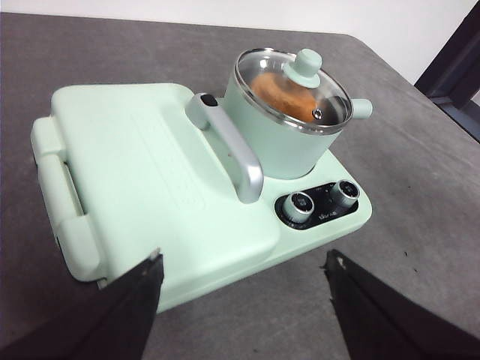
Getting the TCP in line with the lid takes 4.8 centimeters right and 3.5 centimeters up.
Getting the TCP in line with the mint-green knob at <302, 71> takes 6.6 centimeters right and 5.0 centimeters up.
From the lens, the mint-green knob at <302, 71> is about 40.2 centimeters away.
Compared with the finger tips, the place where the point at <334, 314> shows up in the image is lower.
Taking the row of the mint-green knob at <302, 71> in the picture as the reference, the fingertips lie below it.
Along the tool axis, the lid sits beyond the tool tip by 32.4 centimeters.
